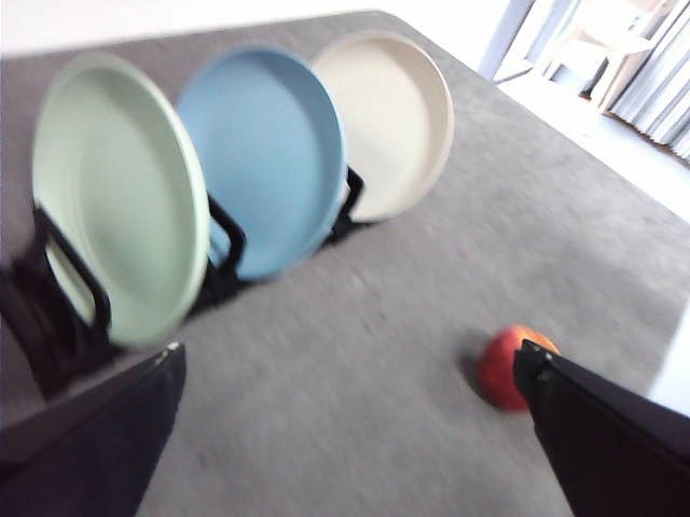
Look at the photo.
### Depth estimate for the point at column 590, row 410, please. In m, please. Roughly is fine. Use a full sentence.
The distance between the lens and the point at column 590, row 410 is 0.10 m.

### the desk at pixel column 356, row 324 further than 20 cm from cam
Yep

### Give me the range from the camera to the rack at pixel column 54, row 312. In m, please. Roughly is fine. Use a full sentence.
The camera is separated from the rack at pixel column 54, row 312 by 0.39 m.

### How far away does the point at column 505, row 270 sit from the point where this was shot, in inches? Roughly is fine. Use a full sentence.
The point at column 505, row 270 appears at a camera distance of 24 in.

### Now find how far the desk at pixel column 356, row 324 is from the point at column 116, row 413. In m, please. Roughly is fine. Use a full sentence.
The direct distance between the point at column 116, row 413 and the desk at pixel column 356, row 324 works out to 0.40 m.

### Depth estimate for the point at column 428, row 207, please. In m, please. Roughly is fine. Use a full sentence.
Looking through the camera, the point at column 428, row 207 is about 0.66 m away.

